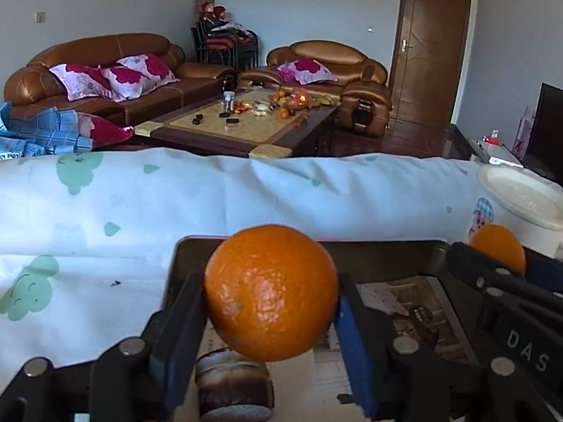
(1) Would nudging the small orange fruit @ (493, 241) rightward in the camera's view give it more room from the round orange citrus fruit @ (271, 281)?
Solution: yes
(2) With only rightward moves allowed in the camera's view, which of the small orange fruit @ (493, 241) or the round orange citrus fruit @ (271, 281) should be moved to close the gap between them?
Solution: the round orange citrus fruit
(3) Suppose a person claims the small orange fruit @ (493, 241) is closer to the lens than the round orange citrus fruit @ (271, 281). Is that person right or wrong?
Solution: wrong
